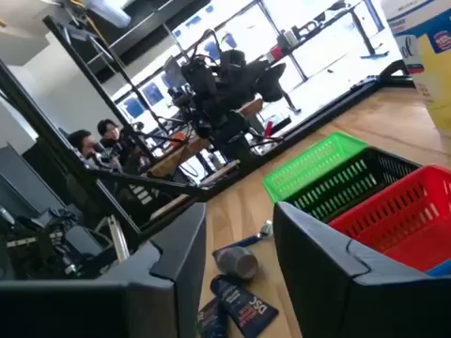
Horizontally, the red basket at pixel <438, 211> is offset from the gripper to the right.
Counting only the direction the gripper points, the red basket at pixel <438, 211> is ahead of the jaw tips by 17.7cm.
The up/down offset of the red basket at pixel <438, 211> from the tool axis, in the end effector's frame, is 9.2cm down.
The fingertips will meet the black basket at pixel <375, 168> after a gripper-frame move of 20.1cm to the right, 8.6cm down and 28.7cm forward.
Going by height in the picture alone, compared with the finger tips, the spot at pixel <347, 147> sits higher.
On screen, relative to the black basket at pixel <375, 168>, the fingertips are lower.
